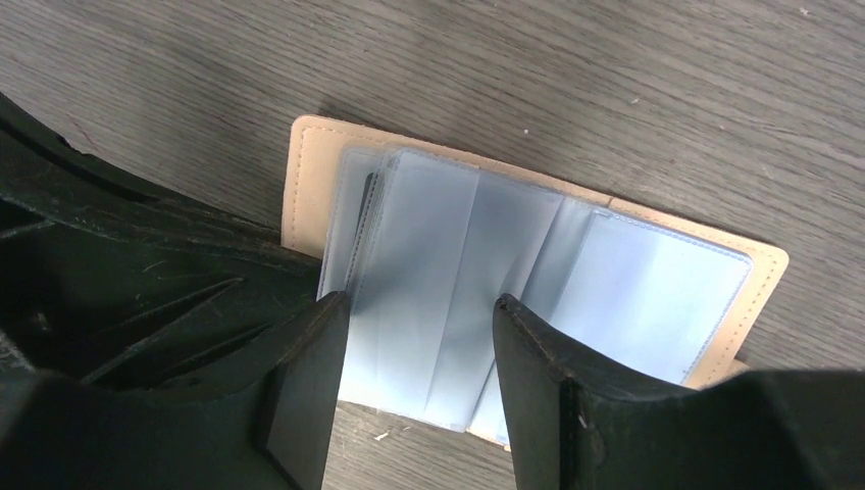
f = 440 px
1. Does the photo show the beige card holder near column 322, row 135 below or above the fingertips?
Above.
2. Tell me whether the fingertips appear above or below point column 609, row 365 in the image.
Above.
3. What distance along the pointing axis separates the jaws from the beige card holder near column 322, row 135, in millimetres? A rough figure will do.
30 mm.
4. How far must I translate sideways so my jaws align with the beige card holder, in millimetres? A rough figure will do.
28 mm left.
